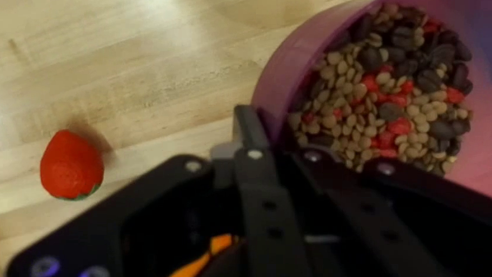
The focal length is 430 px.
If a pan meant to centre the red strawberry at (x=72, y=165) went the wrong way, which edge of the view would the red strawberry at (x=72, y=165) drift toward, right or left?
left
Is the red strawberry at (x=72, y=165) less or more of a hazard to an arm working on the right side of the view than to one on the left?
less
